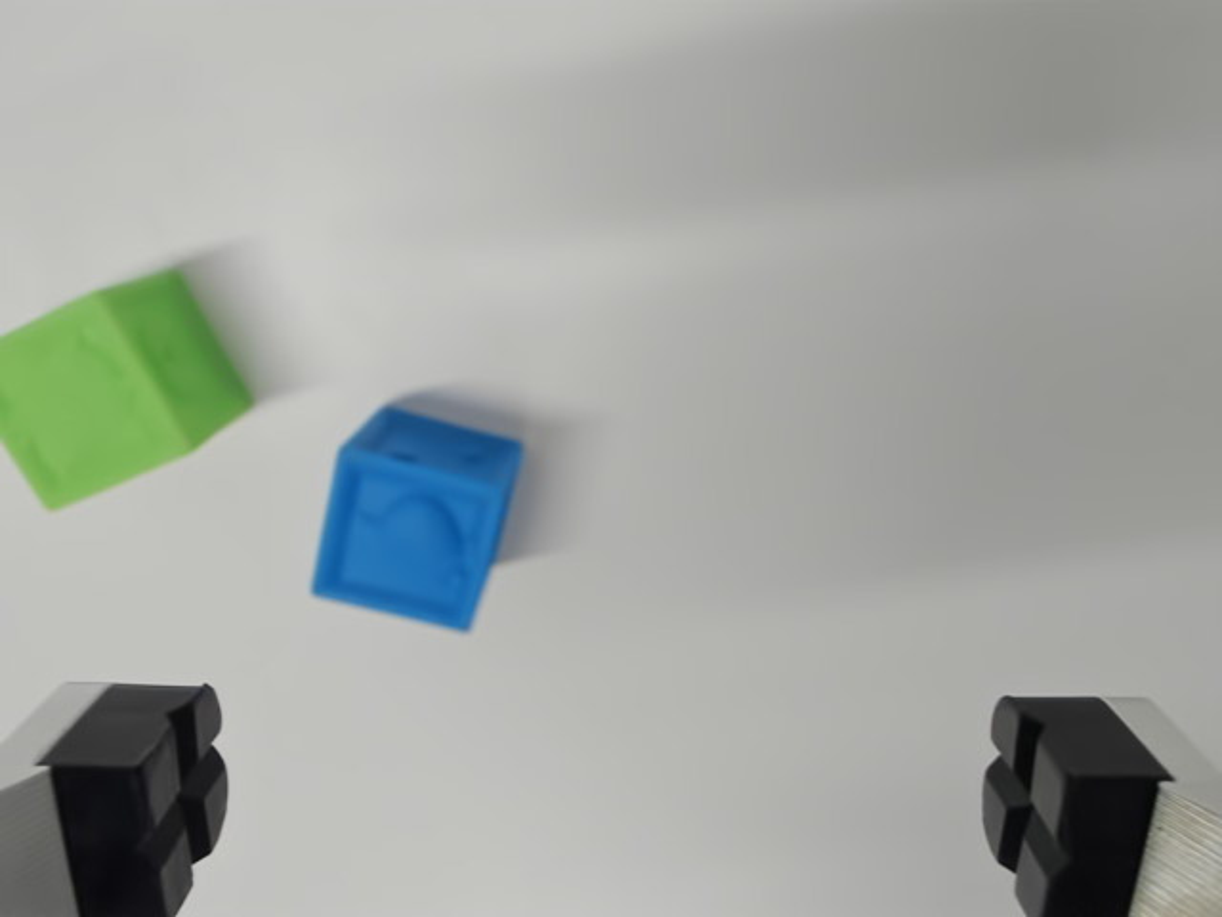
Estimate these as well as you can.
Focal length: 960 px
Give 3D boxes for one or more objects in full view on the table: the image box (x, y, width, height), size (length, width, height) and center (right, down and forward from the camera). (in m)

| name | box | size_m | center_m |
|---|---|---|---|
| blue cube block | [315, 409, 208, 221] | [0.056, 0.055, 0.051] | [-0.064, 0.018, 0.341] |

